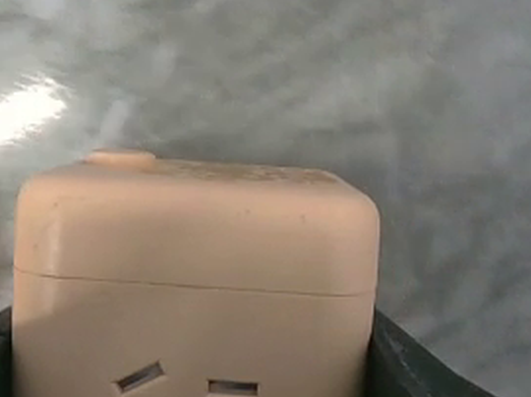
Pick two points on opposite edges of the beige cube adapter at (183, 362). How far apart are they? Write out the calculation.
Real size ≈ 5.4 cm
Endpoints: (15, 345), (361, 381)
Apparent size = √((361 - 15)² + (381 - 345)²) = 348 px
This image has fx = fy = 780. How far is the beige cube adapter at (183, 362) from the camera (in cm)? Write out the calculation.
Distance = focal length × real size / apparent size = 780 × 5.4 / 348 = 12.1 cm
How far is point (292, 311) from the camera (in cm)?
11.8
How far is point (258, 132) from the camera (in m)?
0.17
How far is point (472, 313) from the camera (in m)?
0.17
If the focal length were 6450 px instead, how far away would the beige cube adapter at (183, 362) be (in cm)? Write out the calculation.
Distance = focal length × real size / apparent size = 6450 × 5.4 / 348 = 100.1 cm
